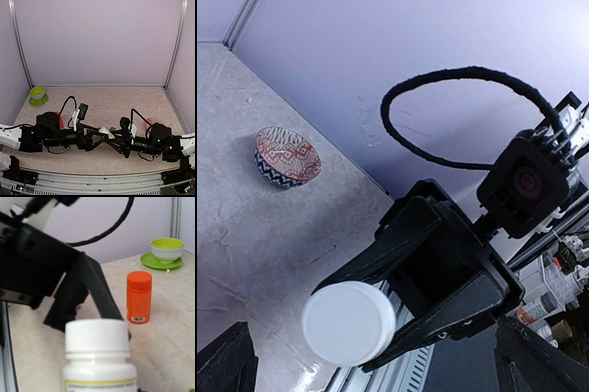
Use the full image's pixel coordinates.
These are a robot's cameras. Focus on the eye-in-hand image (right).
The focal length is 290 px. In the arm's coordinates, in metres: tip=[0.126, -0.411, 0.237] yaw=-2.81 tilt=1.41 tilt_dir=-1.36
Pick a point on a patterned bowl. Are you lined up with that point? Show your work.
Patterned bowl: at (287, 157)
Where the gripper would land, going straight down: (374, 338)
Gap right in the image ≈ -0.029 m
Gap up in the image ≈ 0.386 m
Image right, in the arm's axes = (cos(yaw), sin(yaw)) = (cos(-2.81), sin(-2.81)) = (-0.946, -0.326)
Image up, in the arm's axes = (-sin(yaw), cos(yaw)) = (0.326, -0.946)
Move = gap right × image right + gap up × image up = -0.029 × (-0.946, -0.326) + 0.386 × (0.326, -0.946) = (0.153, -0.356) m
New position = tip + move = (0.126, -0.411) + (0.153, -0.356) = (0.279, -0.767) m
Distance to move = √(0.153² + (-0.356)²) = 0.387 m
Lined up (within 0.02 m)? 0.387 ≥ 0.02, so no
